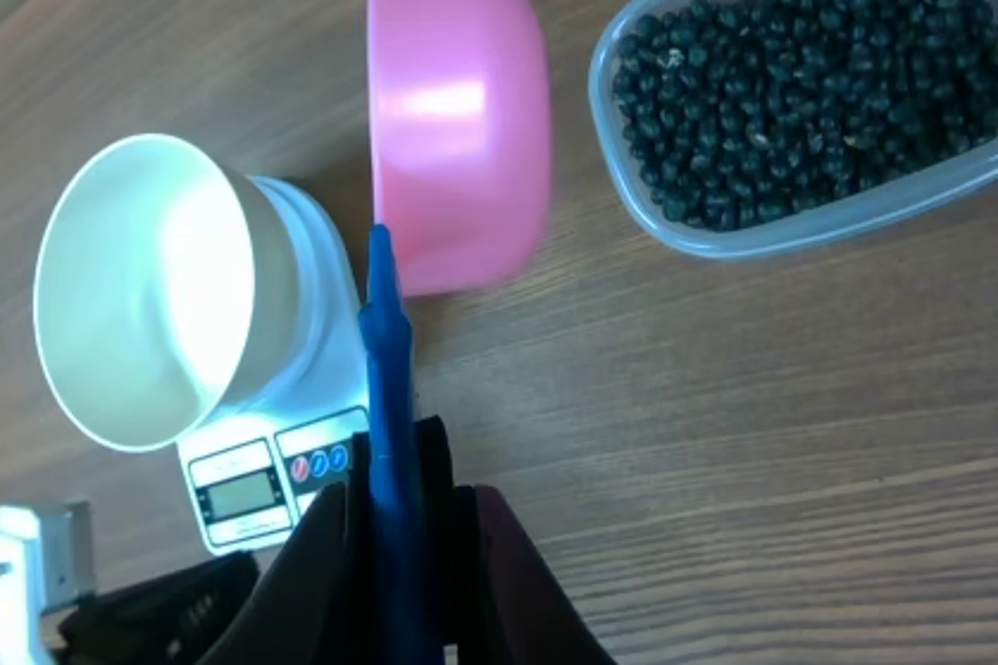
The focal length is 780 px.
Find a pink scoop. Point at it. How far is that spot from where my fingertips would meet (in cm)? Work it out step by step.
Where the fingertips would meet: pixel (411, 523), depth ≈ 9.5 cm
Pink scoop: pixel (460, 148), depth ≈ 13.7 cm
Ahead = object depth − fingertip depth = 13.7 − 9.5 = 4.2 cm
Right of the fingertips ≈ 0.9 cm
Down from the fingertips ≈ -5.1 cm
Distance = √(ahead² + right² + down²) = √(4.2² + 0.9² + (-5.1)²) = 6.7 cm
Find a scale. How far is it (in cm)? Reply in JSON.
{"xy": [265, 454], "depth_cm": 45.5}
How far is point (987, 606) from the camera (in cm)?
30.1
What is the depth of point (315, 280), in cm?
43.2
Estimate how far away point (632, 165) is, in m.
0.316
